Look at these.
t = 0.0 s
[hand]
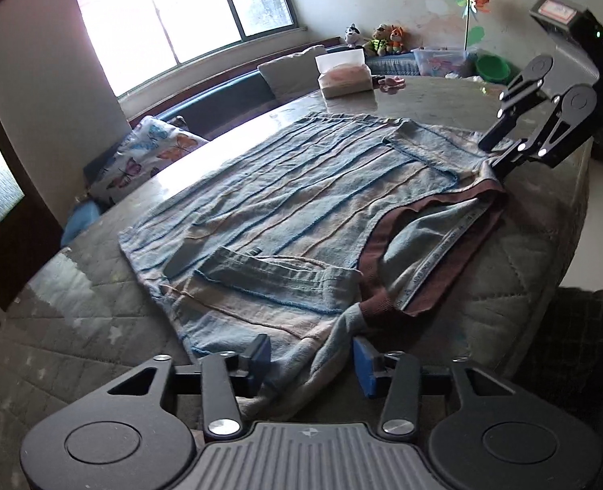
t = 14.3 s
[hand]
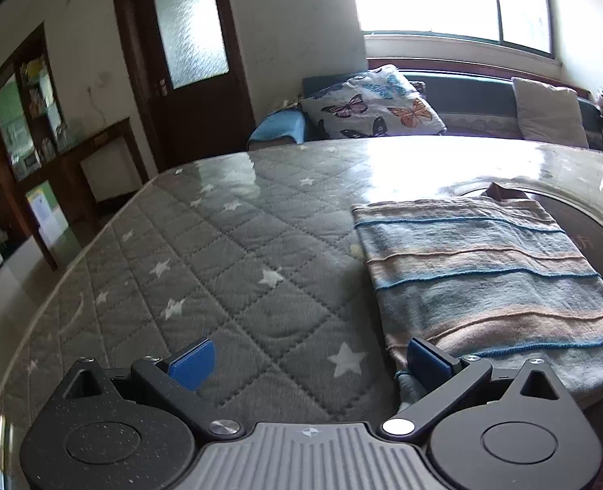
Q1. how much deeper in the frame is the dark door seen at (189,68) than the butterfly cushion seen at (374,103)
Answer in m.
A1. ~0.583 metres.

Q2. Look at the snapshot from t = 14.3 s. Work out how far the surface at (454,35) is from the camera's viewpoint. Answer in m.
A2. ~1.870 metres.

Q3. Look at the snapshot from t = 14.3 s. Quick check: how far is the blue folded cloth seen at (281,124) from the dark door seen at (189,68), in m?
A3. ~1.345 metres.

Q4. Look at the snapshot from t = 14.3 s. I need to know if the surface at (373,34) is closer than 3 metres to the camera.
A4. Yep.

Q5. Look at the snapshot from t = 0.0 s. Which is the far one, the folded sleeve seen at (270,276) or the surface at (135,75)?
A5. The surface at (135,75).

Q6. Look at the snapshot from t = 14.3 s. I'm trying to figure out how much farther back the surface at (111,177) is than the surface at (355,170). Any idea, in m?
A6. ~1.728 metres.

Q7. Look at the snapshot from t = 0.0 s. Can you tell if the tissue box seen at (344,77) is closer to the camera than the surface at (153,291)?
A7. Nope.

